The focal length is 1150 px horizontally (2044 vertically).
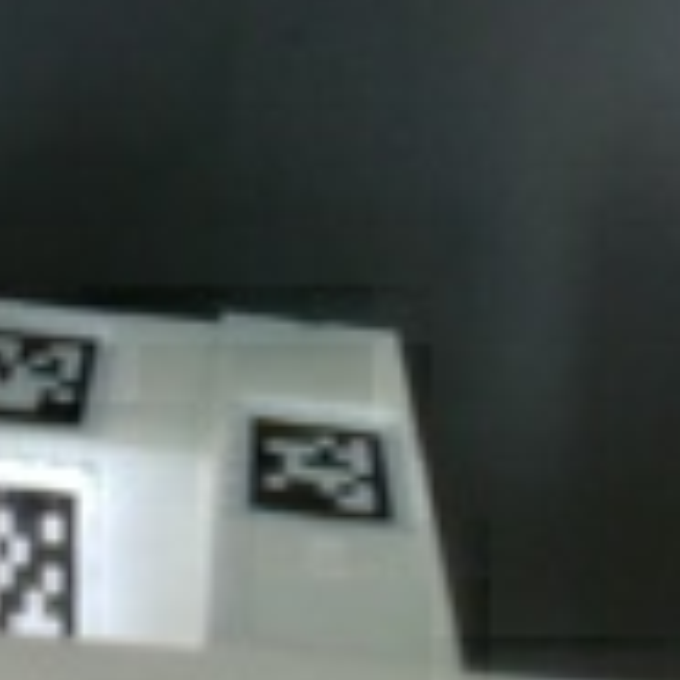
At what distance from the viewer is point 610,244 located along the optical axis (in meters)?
0.202

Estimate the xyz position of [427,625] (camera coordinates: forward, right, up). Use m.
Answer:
(0.147, 0.011, -0.020)

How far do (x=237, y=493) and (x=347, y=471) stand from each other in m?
0.017

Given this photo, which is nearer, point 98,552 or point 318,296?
point 98,552

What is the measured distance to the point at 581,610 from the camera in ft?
0.703

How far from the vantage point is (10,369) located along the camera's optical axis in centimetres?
18.3

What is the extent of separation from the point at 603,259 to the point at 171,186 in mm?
75

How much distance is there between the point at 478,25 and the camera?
7.64 inches

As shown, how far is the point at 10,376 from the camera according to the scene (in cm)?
18.2

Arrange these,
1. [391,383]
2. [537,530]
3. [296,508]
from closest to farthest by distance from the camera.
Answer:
1. [296,508]
2. [391,383]
3. [537,530]

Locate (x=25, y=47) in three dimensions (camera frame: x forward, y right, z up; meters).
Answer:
(0.190, -0.052, 0.027)

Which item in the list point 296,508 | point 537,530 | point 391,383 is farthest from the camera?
point 537,530

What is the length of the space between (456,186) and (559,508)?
0.128ft

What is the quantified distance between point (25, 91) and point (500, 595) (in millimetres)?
98

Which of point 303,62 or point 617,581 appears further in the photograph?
point 617,581

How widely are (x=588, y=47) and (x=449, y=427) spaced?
43 millimetres

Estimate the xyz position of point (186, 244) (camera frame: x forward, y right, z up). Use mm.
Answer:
(198, -26, 9)

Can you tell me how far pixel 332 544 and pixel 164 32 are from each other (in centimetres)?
6.2

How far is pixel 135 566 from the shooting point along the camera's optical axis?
176mm

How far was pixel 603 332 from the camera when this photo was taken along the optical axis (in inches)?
8.07

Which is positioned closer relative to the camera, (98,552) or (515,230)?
(98,552)

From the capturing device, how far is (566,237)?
20.2 centimetres

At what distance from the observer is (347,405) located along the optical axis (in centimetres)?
18.3
